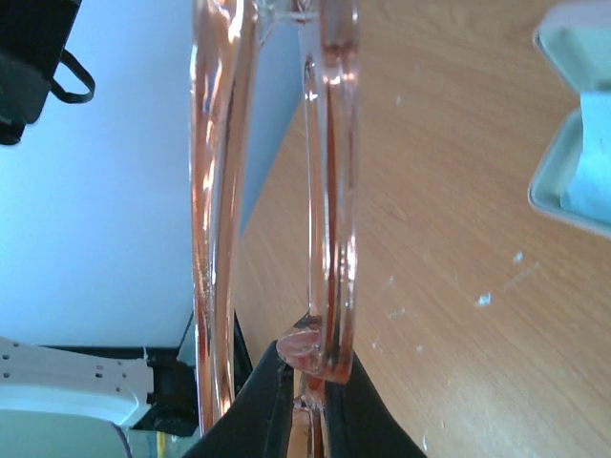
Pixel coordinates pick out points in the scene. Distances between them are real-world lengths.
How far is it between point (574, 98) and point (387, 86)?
0.650ft

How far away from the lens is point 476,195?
0.937 ft

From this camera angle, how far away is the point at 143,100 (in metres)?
0.57

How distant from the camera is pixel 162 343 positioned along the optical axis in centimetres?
86.9

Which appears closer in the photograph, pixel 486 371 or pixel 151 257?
pixel 486 371

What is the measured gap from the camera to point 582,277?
21.6cm

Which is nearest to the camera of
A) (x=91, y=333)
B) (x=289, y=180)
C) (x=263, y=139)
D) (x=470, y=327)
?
(x=470, y=327)

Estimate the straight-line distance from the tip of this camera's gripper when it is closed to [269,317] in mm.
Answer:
453

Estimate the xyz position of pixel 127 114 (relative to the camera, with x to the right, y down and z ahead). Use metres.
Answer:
(-0.276, -0.175, 0.577)

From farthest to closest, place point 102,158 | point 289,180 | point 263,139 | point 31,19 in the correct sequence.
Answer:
point 263,139 → point 102,158 → point 289,180 → point 31,19

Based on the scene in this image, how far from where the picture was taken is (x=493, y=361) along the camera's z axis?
0.826 feet

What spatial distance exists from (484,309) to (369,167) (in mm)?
195

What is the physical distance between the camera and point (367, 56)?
1.459ft

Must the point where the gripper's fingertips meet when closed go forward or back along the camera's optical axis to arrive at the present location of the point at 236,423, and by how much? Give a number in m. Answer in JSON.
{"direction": "back", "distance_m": 0.038}

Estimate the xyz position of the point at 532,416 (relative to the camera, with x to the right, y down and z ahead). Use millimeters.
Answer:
(138, 115, 225)

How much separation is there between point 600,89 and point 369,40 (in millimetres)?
298

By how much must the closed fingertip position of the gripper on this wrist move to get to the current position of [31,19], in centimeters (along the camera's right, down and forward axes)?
(-11.2, -11.7, 5.4)

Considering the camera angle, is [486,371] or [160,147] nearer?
[486,371]

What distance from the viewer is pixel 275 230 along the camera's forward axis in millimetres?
568

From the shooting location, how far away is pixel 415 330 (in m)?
0.31

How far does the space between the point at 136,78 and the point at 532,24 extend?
51.1 cm

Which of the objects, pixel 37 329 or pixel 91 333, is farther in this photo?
pixel 91 333

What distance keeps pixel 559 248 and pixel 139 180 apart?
2.001 ft

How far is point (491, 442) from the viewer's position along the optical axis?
0.796ft

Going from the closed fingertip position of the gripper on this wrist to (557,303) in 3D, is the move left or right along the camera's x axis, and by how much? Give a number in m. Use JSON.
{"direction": "right", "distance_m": 0.152}

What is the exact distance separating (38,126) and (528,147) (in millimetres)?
626

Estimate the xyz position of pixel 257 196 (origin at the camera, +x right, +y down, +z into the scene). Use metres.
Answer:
(-0.092, -0.060, 0.721)
